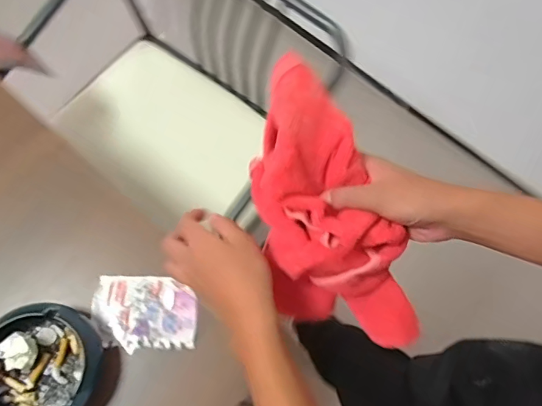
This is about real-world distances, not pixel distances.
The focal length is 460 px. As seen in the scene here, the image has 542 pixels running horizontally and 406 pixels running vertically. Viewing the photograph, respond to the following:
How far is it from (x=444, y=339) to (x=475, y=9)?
0.55 meters

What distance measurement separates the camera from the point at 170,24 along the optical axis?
107.8 cm

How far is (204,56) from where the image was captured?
1.05m

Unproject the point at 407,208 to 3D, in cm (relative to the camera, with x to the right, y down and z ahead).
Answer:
(12.3, 0.5, 41.9)

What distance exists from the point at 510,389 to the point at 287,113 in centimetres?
33.4

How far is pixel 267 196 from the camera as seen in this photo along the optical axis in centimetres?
41.6

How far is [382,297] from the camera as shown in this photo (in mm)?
461

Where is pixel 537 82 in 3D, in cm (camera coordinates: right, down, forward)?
(33.0, -15.0, 57.5)

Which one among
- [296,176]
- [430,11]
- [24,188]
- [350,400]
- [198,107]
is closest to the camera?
[296,176]

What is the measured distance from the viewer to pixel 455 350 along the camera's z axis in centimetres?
56.8

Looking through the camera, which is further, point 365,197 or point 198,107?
point 198,107

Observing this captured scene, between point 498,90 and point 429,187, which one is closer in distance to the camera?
point 429,187

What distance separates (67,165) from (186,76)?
0.36m

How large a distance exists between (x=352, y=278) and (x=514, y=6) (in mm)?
362

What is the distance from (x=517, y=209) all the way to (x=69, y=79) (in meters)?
1.16

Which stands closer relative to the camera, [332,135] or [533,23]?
[332,135]

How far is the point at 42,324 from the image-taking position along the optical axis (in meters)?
0.53

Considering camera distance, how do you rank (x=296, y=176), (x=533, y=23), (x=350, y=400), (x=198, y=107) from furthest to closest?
(x=198, y=107) > (x=350, y=400) > (x=533, y=23) > (x=296, y=176)

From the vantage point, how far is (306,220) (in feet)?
1.35

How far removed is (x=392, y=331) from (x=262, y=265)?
0.17 meters

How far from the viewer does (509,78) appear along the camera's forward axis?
58.8cm

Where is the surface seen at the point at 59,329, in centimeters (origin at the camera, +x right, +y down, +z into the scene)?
(-24.1, 14.5, 53.1)

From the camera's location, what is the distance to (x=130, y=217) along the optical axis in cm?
77.1
